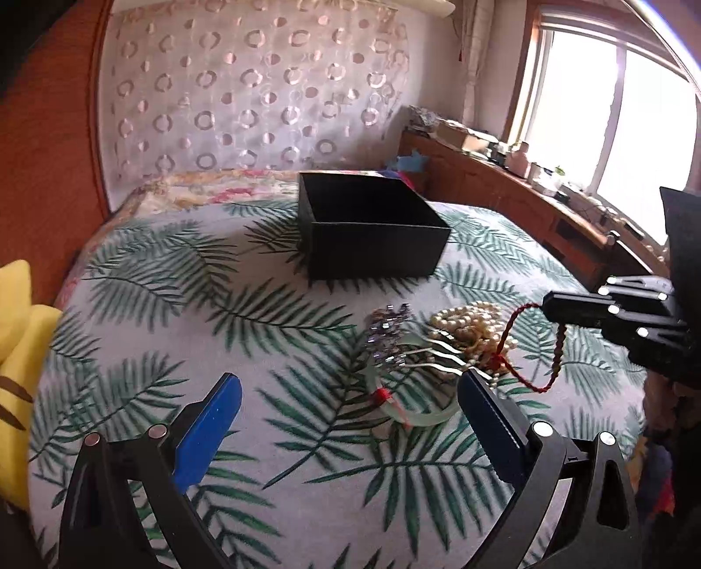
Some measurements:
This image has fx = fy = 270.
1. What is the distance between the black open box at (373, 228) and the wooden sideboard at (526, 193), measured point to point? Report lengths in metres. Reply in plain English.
The real-world distance between the black open box at (373, 228) and the wooden sideboard at (526, 193) is approximately 1.400 m.
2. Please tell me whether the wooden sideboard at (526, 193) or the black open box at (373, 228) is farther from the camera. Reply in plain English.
Comparing the wooden sideboard at (526, 193) with the black open box at (373, 228), the object at greater depth is the wooden sideboard.
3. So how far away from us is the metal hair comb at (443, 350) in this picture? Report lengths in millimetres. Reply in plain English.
Seen from the camera, the metal hair comb at (443, 350) lies at a depth of 188 mm.
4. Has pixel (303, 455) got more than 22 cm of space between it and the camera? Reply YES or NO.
NO
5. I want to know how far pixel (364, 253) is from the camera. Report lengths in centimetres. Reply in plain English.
The z-distance from the camera to pixel (364, 253) is 22.2 cm.
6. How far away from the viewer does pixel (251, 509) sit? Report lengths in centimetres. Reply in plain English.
The z-distance from the camera to pixel (251, 509) is 9.7 cm.
